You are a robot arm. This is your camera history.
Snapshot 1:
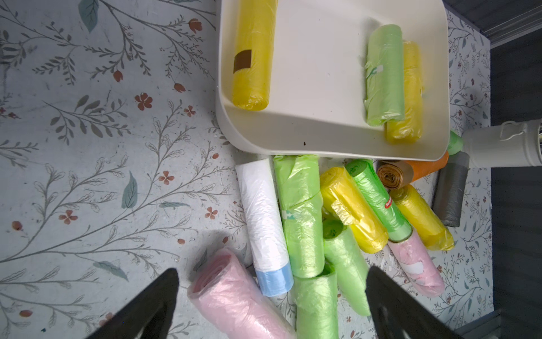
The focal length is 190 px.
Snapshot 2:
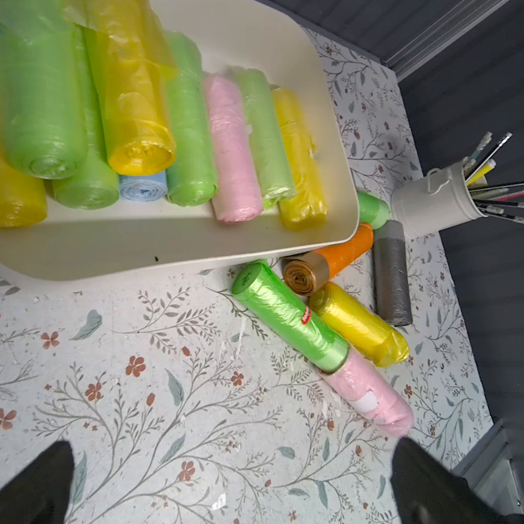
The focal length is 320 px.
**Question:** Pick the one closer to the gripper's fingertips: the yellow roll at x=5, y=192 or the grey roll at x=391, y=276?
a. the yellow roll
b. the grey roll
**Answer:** a

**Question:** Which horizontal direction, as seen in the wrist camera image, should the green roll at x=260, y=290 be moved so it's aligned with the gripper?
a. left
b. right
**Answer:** a

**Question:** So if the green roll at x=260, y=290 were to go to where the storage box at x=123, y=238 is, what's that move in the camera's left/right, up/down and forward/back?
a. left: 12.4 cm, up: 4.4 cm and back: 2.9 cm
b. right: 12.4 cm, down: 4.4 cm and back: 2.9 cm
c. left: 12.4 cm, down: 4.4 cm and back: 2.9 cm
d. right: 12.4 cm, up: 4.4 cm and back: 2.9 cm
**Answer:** a

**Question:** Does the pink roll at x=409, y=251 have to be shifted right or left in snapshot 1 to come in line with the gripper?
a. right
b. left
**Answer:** b

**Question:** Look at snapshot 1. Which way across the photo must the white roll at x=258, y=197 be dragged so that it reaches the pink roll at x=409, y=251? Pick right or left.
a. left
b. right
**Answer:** b

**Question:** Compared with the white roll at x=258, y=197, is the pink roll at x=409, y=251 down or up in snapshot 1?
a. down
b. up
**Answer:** a

